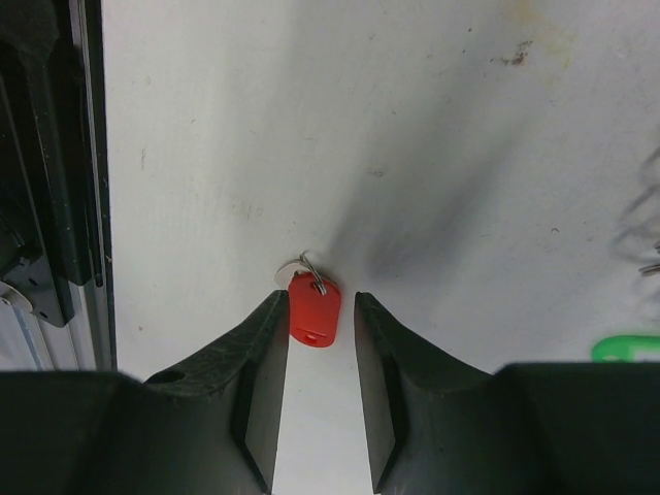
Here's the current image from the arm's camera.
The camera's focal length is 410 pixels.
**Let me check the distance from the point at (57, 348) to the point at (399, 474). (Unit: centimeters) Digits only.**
35.6

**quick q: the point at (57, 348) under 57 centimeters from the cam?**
Yes.

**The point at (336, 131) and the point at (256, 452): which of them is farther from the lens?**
point at (336, 131)

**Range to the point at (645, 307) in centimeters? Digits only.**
12.0

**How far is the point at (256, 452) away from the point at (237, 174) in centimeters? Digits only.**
9.3

